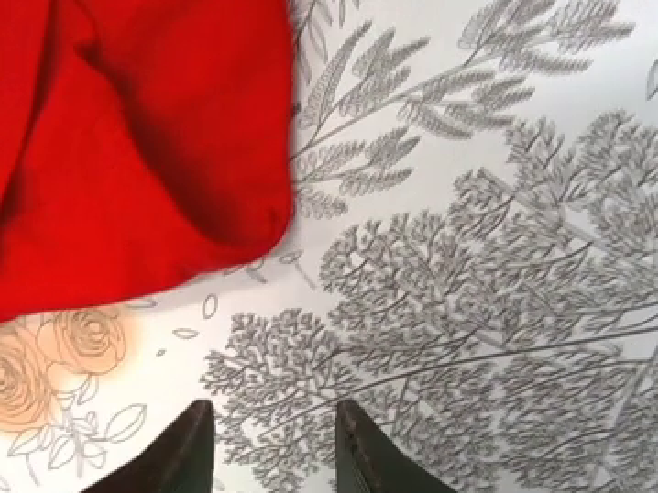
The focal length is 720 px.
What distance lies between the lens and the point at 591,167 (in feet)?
0.54

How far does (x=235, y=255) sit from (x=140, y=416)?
6.8 centimetres

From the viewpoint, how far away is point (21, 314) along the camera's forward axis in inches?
8.52

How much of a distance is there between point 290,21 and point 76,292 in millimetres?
96

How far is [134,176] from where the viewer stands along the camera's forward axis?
19.0cm

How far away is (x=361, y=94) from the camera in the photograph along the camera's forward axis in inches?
6.94

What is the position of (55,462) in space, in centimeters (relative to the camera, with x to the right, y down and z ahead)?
(-9.2, 7.3, 23.1)

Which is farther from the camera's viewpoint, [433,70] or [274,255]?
[274,255]

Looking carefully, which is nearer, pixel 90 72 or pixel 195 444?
pixel 195 444

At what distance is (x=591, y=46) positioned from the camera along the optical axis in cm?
16.0

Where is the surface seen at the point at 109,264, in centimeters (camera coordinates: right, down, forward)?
(-6.1, 0.5, 19.8)

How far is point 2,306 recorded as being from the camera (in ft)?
0.71

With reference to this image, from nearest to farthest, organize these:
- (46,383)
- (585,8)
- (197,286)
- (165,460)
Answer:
(165,460), (585,8), (197,286), (46,383)

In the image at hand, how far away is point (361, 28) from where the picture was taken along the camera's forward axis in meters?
0.17

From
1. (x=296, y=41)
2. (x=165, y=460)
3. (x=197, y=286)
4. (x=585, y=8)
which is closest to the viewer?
(x=165, y=460)

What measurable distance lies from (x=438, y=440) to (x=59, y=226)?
0.12m

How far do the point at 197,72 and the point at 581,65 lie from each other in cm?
8.9

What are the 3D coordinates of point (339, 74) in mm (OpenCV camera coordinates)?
(2, -41, 177)

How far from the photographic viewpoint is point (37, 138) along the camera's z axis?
200 millimetres

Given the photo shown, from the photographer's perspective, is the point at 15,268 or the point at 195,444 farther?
the point at 15,268

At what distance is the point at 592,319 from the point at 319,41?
91 mm

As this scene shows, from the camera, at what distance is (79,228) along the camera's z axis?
0.653ft

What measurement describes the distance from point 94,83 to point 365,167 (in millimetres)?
75
